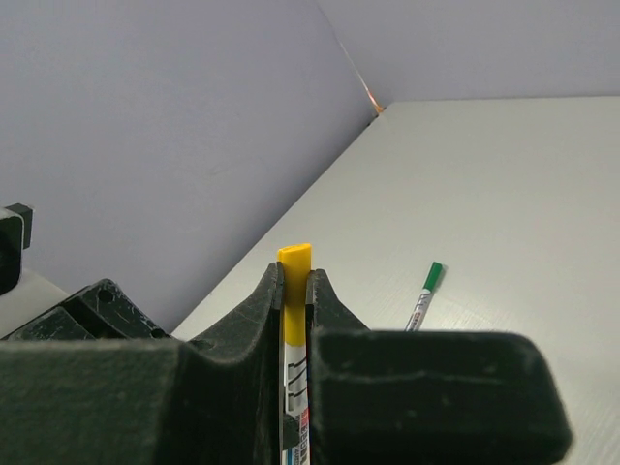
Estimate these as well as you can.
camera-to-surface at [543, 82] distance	0.565 metres.
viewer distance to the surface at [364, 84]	0.862 metres.
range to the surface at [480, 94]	0.663 metres.
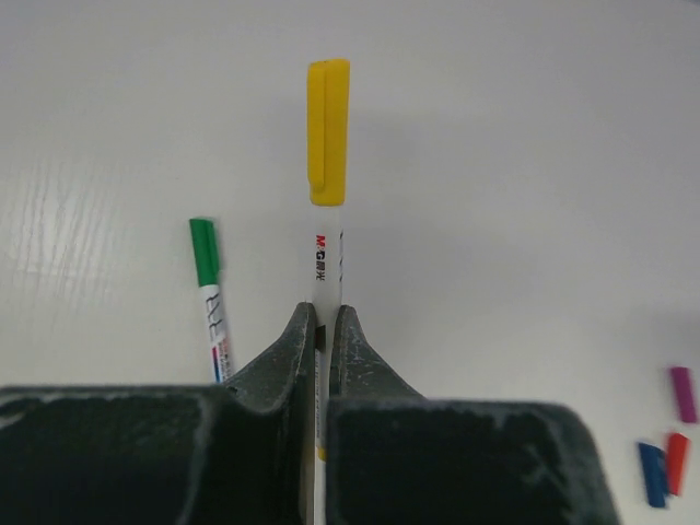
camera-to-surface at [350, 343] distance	0.106 metres.
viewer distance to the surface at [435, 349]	0.281 metres.
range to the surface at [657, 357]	0.332 metres.
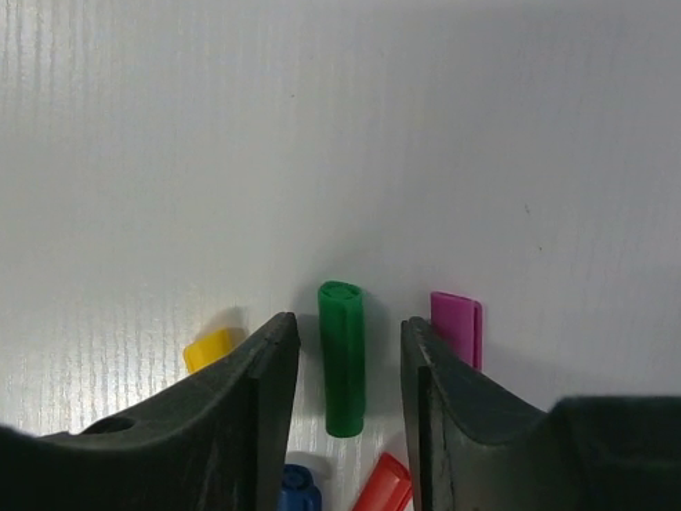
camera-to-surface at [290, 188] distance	0.147 metres.
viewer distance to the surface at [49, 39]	0.144 metres.
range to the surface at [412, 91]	0.142 metres.
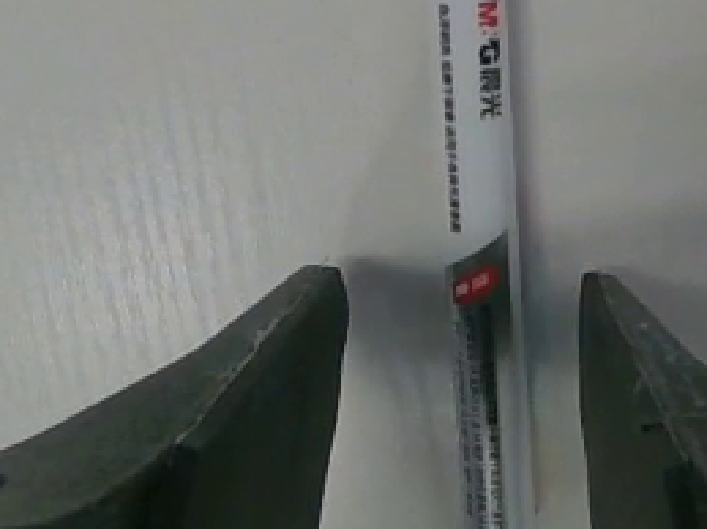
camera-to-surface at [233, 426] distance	0.095 metres.
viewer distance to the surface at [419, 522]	0.173 metres.
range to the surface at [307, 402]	0.126 metres.
